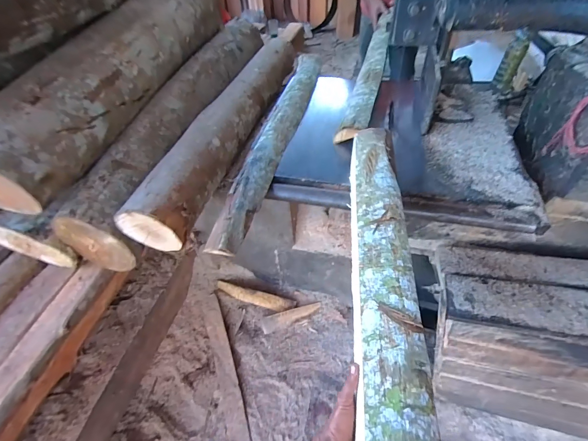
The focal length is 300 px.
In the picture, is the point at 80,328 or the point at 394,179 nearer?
the point at 394,179

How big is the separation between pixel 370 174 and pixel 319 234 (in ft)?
1.624

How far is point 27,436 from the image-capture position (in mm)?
828

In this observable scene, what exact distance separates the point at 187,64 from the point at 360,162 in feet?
2.780

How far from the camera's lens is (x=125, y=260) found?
0.882 m

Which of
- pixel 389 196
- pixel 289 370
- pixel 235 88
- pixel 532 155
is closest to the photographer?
pixel 389 196

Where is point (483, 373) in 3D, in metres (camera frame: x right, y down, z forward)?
(0.608, 0.492, 0.962)

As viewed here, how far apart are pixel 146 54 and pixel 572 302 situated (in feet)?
4.482

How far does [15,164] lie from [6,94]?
18.5cm

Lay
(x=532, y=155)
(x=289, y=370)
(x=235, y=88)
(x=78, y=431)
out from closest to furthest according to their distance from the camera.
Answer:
(x=78, y=431) < (x=532, y=155) < (x=235, y=88) < (x=289, y=370)

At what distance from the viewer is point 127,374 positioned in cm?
99.6

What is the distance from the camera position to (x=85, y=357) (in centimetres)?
94.3

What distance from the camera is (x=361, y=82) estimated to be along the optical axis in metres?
1.081

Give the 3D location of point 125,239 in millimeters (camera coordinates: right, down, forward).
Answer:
(-455, 53, 812)

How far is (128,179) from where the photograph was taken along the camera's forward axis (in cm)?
84.4

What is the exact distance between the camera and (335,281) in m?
1.249

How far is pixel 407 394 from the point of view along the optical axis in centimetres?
38.7

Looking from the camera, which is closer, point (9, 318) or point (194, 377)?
point (9, 318)

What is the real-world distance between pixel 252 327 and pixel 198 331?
225mm

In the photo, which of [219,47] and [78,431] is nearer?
[78,431]

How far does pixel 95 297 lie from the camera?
0.922 metres

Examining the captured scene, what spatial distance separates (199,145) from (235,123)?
6.73 inches

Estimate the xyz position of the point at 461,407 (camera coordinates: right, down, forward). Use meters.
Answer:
(0.661, 0.738, 1.182)
